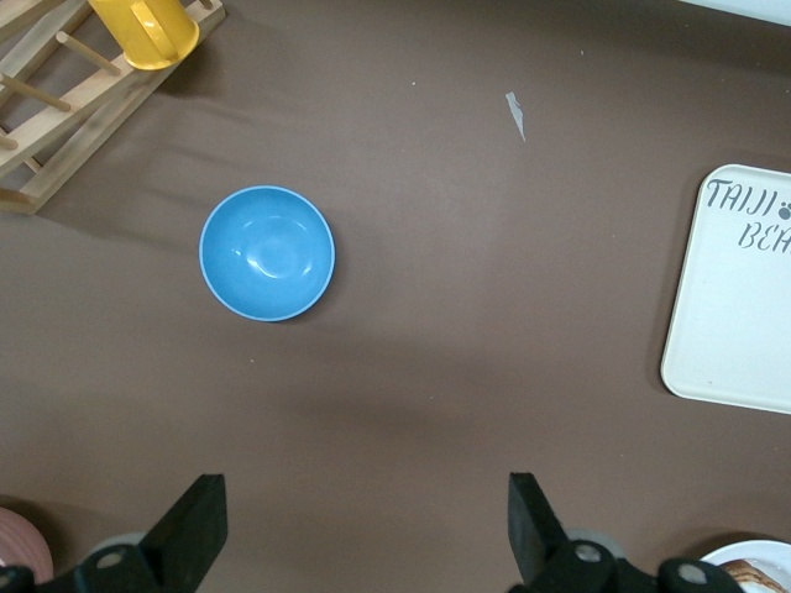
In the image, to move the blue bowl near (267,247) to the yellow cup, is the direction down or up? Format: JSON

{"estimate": "up"}

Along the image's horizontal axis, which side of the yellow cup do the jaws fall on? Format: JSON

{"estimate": "right"}

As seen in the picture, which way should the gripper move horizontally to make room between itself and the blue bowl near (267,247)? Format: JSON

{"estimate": "right"}

